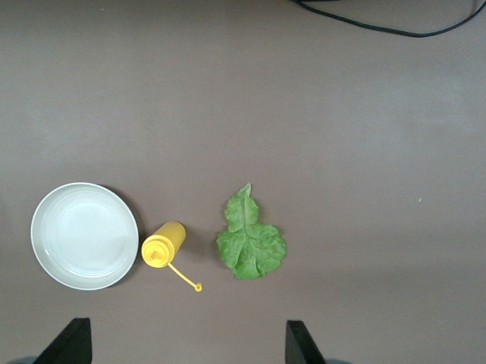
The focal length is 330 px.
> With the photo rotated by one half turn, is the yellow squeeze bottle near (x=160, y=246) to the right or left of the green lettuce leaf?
Right.
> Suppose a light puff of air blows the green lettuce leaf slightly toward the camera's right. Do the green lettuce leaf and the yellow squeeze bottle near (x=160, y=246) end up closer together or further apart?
Further apart.
